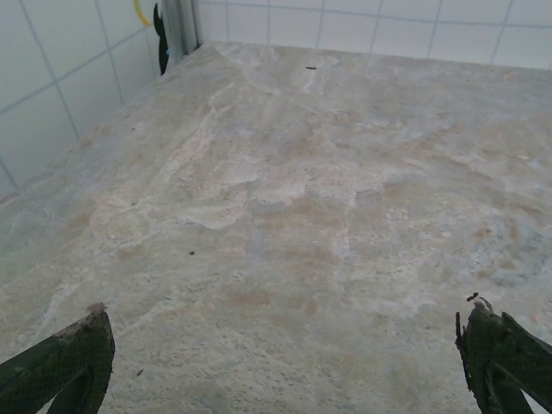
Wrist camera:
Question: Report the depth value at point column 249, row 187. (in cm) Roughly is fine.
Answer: approx. 25 centimetres

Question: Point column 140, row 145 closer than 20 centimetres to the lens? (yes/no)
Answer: no

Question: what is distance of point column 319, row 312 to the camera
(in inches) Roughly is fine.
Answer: approx. 7 inches

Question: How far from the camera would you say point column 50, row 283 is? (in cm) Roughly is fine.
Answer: approx. 19 centimetres

